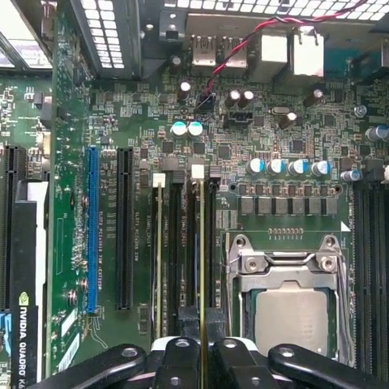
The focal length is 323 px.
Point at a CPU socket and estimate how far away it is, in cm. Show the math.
Position in the image: (290, 317)
Endpoints: (228, 298), (347, 299)
Size in the image = √((347 − 228)² + (299 − 298)²) = 119 px
Real size ≈ 7.3 cm
Depth = focal length × real size / size in the image = 323 × 7.3 / 119 = 19.8 cm
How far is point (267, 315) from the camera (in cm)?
18.3
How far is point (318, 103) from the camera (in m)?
0.199
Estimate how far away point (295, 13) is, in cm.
15.8
